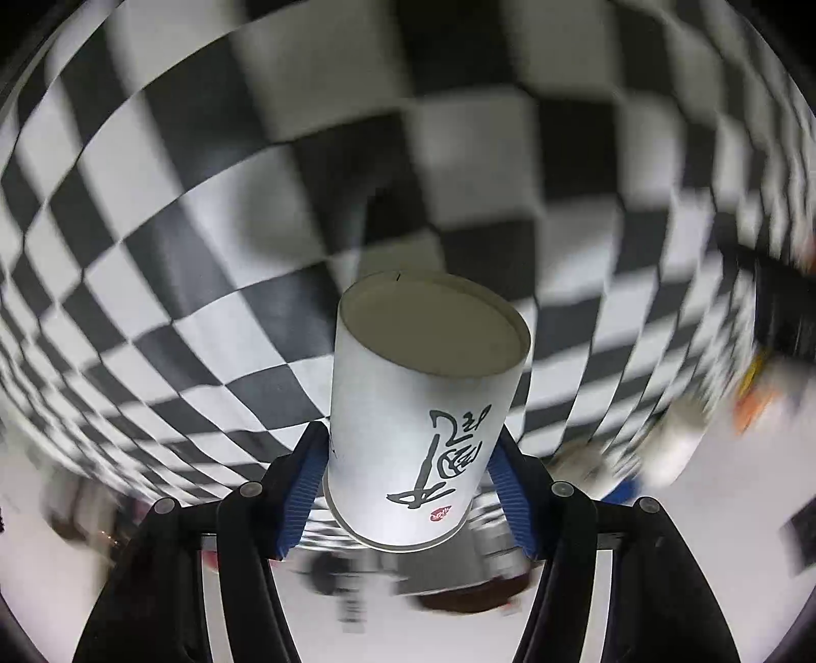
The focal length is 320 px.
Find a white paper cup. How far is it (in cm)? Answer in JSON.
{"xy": [432, 351], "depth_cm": 7.5}
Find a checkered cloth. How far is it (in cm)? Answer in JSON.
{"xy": [208, 167], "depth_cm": 6.3}
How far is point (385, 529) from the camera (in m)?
0.10
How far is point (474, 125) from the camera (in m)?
0.07
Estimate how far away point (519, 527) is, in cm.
7.4
